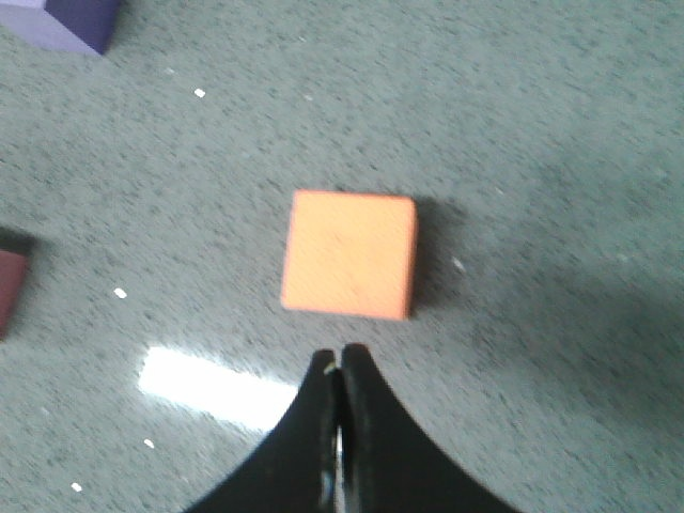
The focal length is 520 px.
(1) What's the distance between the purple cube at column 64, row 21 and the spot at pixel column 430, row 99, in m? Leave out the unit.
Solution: 0.231
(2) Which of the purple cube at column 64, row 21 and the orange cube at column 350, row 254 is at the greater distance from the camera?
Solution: purple cube
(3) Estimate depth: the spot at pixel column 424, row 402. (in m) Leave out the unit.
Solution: 0.295
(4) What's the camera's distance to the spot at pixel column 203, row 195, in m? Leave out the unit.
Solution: 0.339
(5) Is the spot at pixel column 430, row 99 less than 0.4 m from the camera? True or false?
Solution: True
